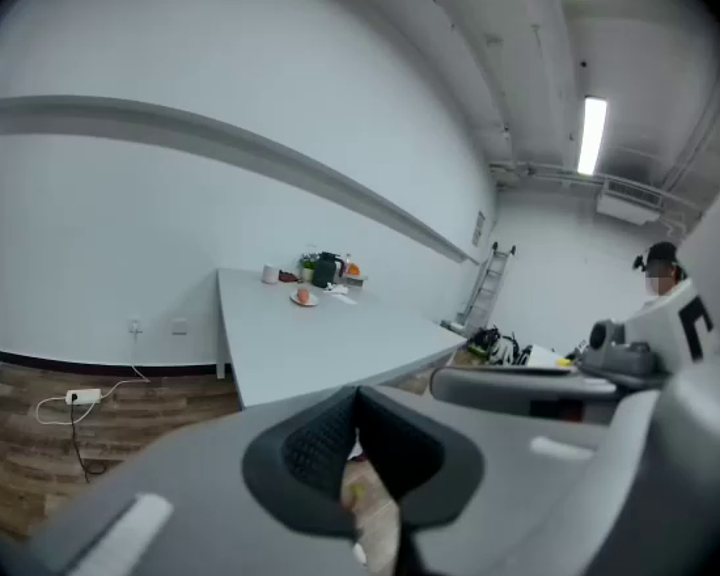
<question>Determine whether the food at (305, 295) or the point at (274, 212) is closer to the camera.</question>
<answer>the food at (305, 295)</answer>
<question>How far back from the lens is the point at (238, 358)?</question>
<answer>36 cm</answer>
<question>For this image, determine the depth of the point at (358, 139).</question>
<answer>109 cm</answer>
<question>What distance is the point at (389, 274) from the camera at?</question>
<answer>192 cm</answer>
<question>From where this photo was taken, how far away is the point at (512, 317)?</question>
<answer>290 cm</answer>
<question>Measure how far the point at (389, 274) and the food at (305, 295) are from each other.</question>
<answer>124 cm</answer>
